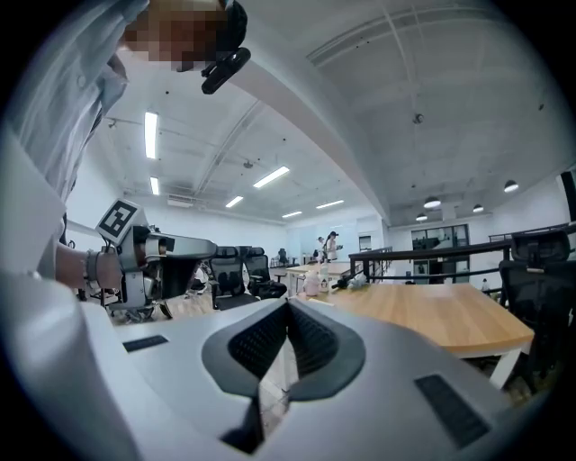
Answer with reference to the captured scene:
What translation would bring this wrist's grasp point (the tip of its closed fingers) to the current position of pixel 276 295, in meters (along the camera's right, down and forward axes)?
(-0.200, 0.967, 1.858)

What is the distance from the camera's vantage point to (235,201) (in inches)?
178.58

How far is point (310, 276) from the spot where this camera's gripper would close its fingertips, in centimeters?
85.7

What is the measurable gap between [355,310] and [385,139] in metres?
3.698

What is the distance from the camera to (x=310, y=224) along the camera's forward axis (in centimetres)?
635.5

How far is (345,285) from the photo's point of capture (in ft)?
3.373

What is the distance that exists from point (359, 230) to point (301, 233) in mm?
2645

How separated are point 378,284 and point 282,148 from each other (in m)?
3.490

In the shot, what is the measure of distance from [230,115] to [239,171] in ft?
7.135

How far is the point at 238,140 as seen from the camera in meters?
2.537

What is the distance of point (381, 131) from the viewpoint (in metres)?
2.286

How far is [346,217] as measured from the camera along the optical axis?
5.622 m

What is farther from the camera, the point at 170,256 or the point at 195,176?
the point at 195,176

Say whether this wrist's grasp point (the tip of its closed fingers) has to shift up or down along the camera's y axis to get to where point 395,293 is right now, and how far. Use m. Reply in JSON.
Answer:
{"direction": "down", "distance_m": 0.385}

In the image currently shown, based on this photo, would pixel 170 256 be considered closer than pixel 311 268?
Yes

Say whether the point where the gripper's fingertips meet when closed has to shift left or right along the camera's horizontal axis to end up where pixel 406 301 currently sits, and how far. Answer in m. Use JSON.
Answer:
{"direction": "right", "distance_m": 0.681}

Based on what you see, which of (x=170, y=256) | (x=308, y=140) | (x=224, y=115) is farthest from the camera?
(x=308, y=140)

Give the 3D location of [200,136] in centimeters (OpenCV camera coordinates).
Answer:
(-198.8, -207.0, 231.5)

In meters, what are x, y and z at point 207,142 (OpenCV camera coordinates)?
(-1.879, -1.984, 2.483)

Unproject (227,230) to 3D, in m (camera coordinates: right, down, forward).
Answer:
(-2.906, 0.051, 5.921)

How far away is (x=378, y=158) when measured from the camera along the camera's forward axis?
10.340 ft

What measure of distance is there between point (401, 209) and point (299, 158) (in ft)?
18.128

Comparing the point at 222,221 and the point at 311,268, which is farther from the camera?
the point at 222,221

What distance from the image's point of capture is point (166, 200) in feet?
14.371

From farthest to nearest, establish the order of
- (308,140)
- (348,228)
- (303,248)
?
(303,248) > (348,228) > (308,140)

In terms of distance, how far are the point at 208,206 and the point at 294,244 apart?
164.89 inches

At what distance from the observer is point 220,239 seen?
18.661 feet
